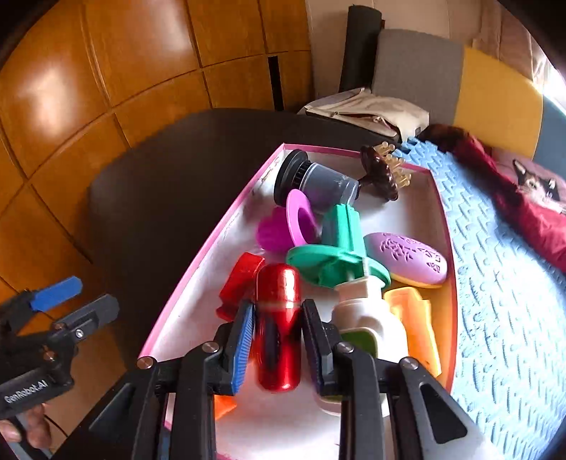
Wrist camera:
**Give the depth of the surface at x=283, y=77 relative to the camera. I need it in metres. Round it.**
0.98 m

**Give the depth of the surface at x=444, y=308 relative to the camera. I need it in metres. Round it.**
0.12 m

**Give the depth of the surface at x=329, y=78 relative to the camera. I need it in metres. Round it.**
1.11 m

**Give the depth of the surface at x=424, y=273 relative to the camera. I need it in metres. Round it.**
0.13 m

